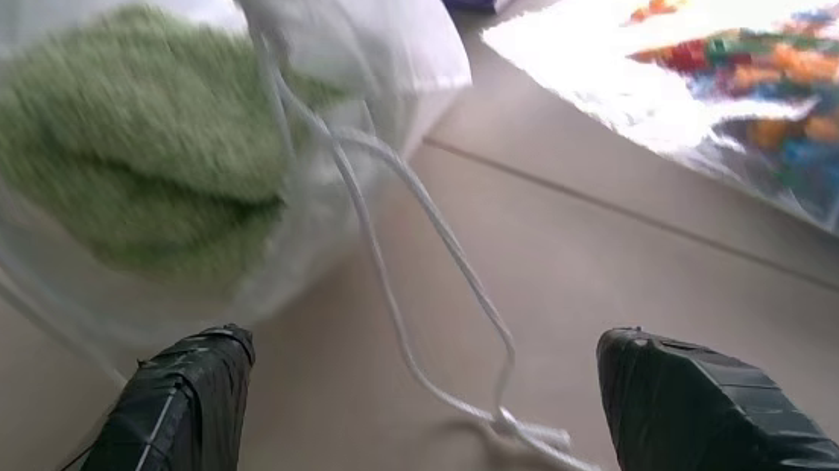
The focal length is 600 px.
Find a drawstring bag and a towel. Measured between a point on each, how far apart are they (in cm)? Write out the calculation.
Drawstring bag: pixel (164, 134), depth: about 15.0 cm
Towel: pixel (131, 123), depth: about 14.8 cm
Gap in the image plane: about 0.8 cm
Depth gap = 15.0 - 14.8 = 0.2 cm
Distance = sqrt(gap in the image plane^2 + depth gap^2) = sqrt(0.8^2 + 0.2^2) = 0.8 cm
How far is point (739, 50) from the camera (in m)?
0.25
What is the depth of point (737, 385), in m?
0.07
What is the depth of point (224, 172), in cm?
15.4
